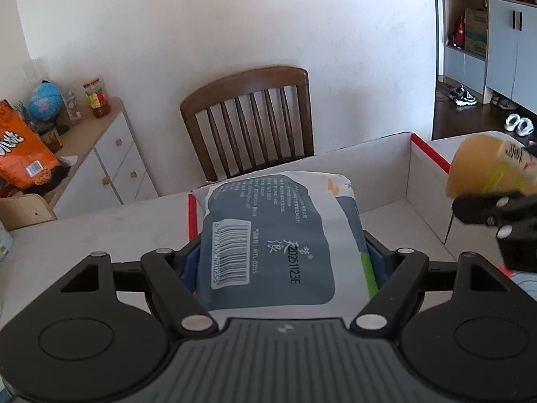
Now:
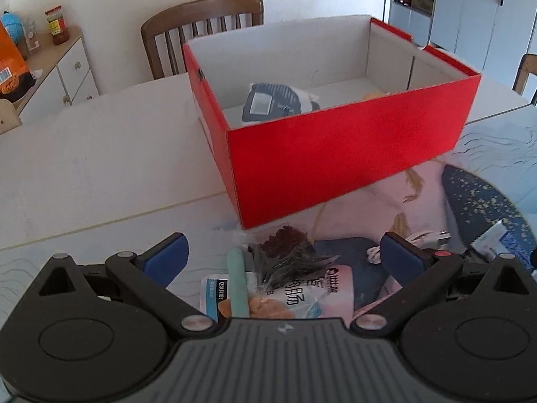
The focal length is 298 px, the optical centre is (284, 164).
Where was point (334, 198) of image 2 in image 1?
hidden
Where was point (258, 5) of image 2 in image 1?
[302, 76]
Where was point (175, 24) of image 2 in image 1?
[217, 100]
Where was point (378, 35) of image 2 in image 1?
[419, 157]
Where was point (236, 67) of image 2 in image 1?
hidden
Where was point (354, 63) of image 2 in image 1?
[393, 187]
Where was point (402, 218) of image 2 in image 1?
out of view
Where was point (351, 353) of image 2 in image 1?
on the gripper
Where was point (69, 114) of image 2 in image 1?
[100, 219]
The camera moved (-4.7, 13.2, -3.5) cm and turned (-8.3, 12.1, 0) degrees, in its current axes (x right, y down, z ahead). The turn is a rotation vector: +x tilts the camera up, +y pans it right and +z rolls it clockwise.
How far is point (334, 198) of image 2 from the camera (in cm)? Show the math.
Match in image 1: hidden, so can't triangulate
Depth by eye: about 28.3 cm
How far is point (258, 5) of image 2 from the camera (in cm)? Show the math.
Match in image 1: (302, 76)
Lens distortion: too large to triangulate
Depth by eye: about 97.2 cm
